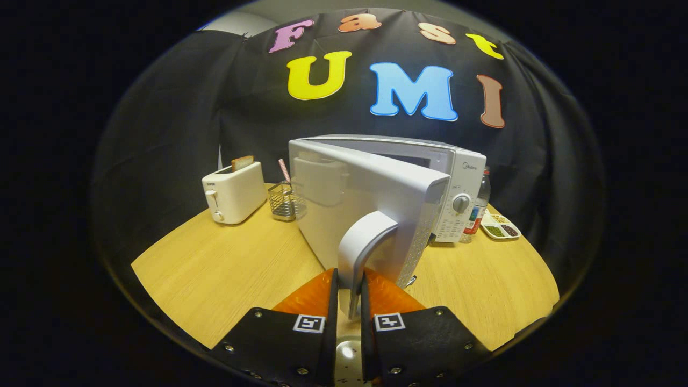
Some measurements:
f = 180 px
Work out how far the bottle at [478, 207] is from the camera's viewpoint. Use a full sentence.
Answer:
The distance from the camera to the bottle at [478, 207] is 33.0 centimeters.
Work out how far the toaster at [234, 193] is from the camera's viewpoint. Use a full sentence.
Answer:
The distance from the camera to the toaster at [234, 193] is 41.6 centimeters.
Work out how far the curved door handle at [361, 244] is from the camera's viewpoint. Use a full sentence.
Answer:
The distance from the camera to the curved door handle at [361, 244] is 10.6 centimeters.
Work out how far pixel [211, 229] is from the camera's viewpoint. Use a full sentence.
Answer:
The distance from the camera to pixel [211, 229] is 41.6 centimeters.
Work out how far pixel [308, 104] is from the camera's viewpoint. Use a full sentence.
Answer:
The distance from the camera to pixel [308, 104] is 64.8 centimeters.
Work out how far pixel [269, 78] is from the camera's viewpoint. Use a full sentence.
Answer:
The distance from the camera to pixel [269, 78] is 60.6 centimeters.
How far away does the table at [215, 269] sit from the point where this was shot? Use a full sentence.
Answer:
The camera is separated from the table at [215, 269] by 27.5 centimeters.
